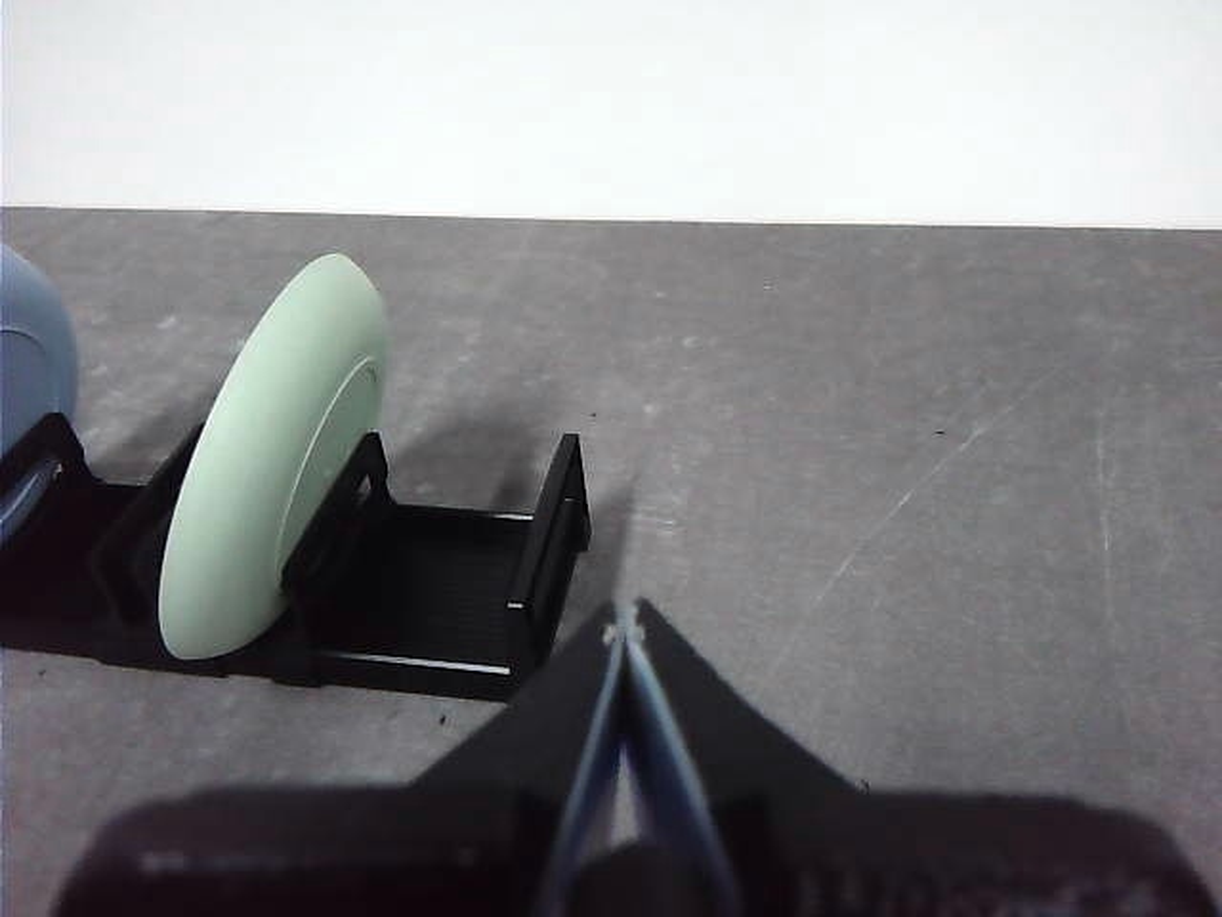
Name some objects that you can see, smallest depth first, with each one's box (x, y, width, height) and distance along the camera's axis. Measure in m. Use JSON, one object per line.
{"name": "light green plate", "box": [158, 254, 228, 405], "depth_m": 0.337}
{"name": "black dish rack", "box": [0, 415, 590, 284], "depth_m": 0.462}
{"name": "blue plate", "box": [0, 246, 78, 297], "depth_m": 0.470}

